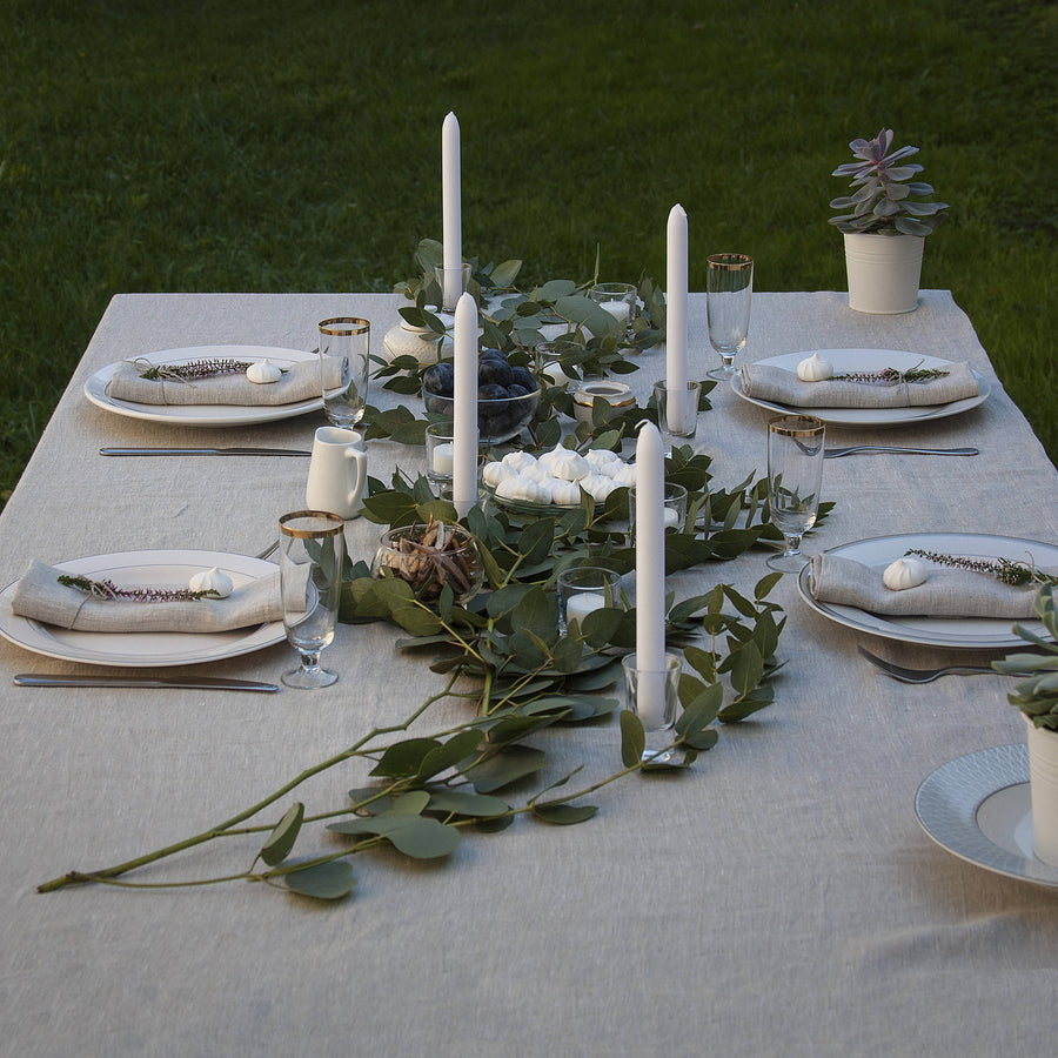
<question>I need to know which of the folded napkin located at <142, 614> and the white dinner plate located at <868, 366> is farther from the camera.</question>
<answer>white dinner plate</answer>
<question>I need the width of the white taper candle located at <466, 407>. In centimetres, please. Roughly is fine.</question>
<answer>2</answer>
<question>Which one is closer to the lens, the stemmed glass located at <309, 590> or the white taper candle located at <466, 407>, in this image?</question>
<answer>stemmed glass</answer>
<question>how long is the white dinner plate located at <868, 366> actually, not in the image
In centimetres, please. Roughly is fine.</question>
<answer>30</answer>
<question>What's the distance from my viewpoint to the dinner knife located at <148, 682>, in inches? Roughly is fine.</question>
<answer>68</answer>
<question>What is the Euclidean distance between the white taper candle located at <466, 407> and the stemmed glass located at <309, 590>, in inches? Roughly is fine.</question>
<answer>14</answer>
